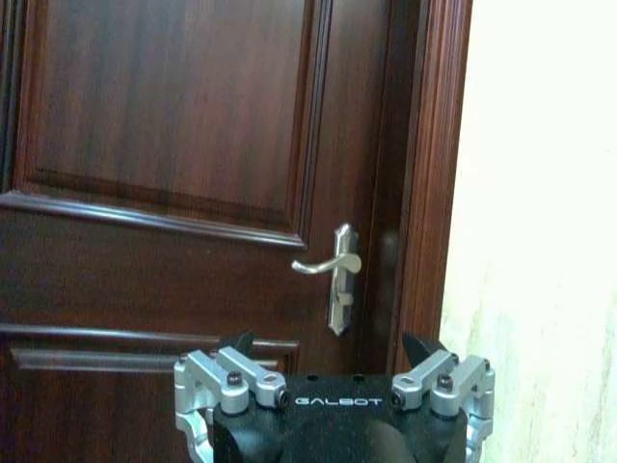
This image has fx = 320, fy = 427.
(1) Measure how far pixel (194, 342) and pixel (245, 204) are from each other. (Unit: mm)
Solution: 174
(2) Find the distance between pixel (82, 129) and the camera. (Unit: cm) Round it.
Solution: 43
